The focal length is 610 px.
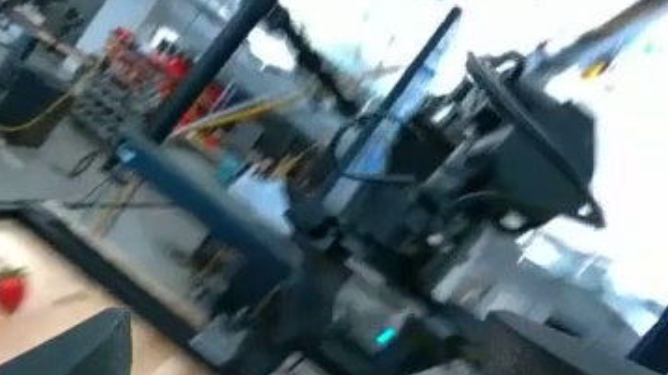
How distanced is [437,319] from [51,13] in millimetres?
4439

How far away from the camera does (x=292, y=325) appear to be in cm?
74.1

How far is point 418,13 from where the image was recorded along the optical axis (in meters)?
4.147

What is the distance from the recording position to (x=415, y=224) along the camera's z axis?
0.439 m

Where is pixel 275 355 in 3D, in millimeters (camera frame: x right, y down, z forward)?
(-77, 218, 766)

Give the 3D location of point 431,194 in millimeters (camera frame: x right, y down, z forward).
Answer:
(66, 6, 433)

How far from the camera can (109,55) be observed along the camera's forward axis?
13.551ft

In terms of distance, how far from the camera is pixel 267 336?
77.8 centimetres

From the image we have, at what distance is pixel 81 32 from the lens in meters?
4.201

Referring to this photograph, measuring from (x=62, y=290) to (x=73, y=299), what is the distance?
0.015 metres

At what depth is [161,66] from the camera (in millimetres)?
4155

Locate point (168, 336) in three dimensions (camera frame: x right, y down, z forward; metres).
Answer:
(-0.187, 0.169, 0.656)

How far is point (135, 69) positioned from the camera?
161.79 inches

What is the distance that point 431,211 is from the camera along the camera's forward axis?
0.430m

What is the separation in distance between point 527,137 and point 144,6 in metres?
4.286
